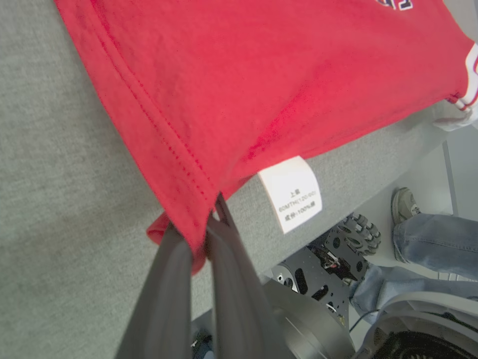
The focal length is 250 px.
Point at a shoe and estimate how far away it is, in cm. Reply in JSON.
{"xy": [404, 204], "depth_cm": 119.9}
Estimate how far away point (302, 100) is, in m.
0.168
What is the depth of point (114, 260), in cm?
14.1
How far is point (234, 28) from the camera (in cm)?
15.2
